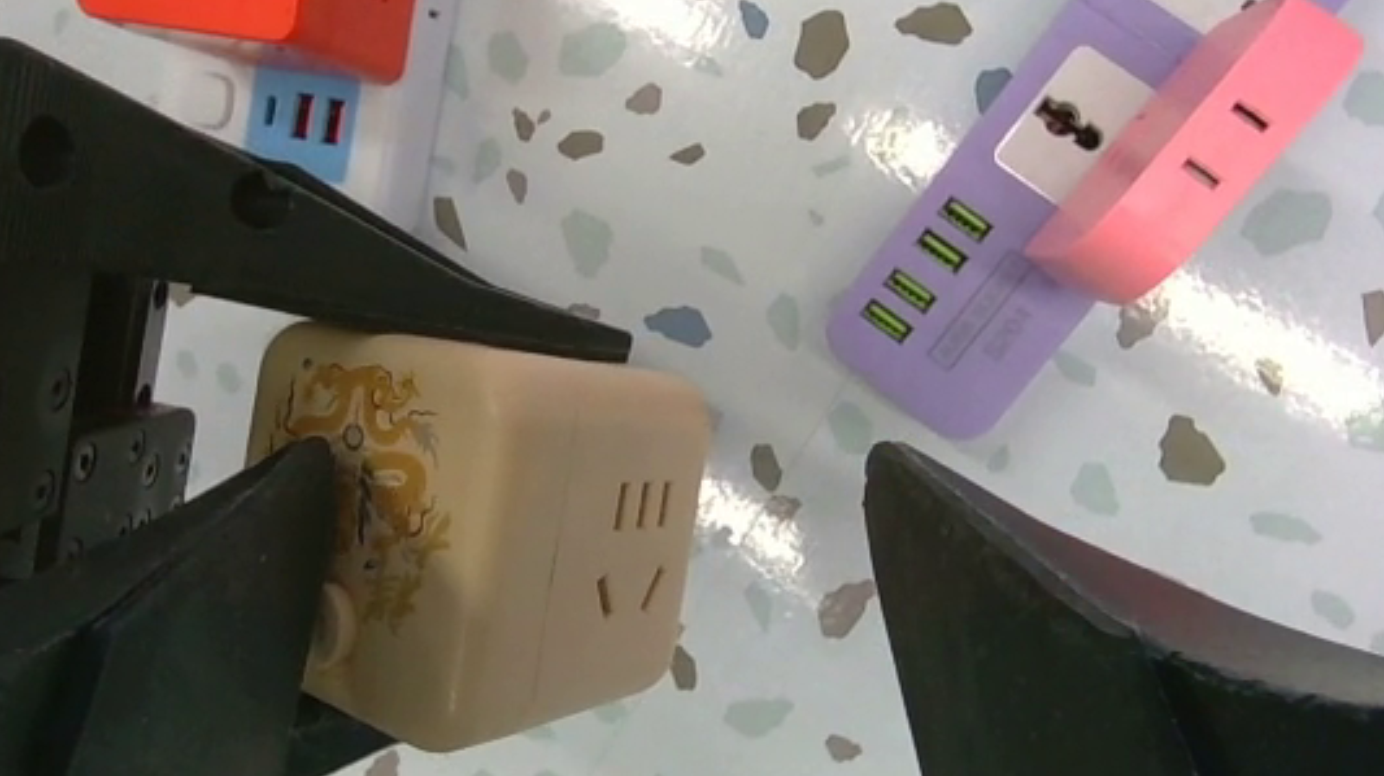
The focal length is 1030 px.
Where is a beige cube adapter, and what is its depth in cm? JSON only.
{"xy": [518, 486], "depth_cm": 13.9}
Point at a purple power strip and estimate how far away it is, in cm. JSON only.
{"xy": [949, 341], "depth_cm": 25.3}
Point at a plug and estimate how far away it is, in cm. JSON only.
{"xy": [1273, 63], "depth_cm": 18.1}
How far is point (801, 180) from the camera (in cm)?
28.9
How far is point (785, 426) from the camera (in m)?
0.295
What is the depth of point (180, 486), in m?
0.192
